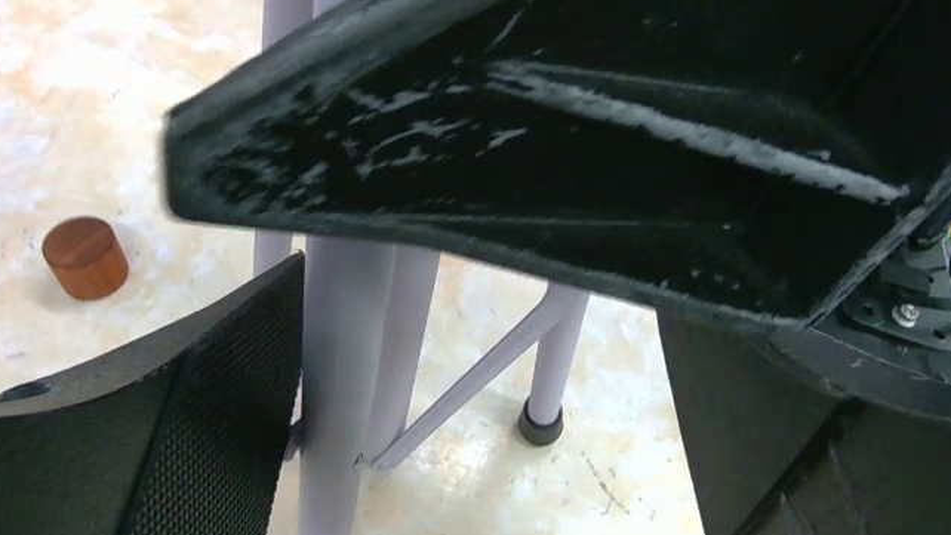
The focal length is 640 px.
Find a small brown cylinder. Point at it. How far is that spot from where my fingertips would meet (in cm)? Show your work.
Where the fingertips would meet: pixel (486, 273), depth ≈ 14.9 cm
Small brown cylinder: pixel (85, 257), depth ≈ 28.4 cm
Ahead = object depth − fingertip depth = 28.4 − 14.9 = 13.5 cm
Right of the fingertips ≈ -18.0 cm
Down from the fingertips ≈ 1.1 cm
Distance = √(ahead² + right² + down²) = √(13.5² + (-18.0)² + 1.1²) = 22.5 cm
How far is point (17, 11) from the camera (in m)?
0.42
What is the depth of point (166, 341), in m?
0.09
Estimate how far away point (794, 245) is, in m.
0.08
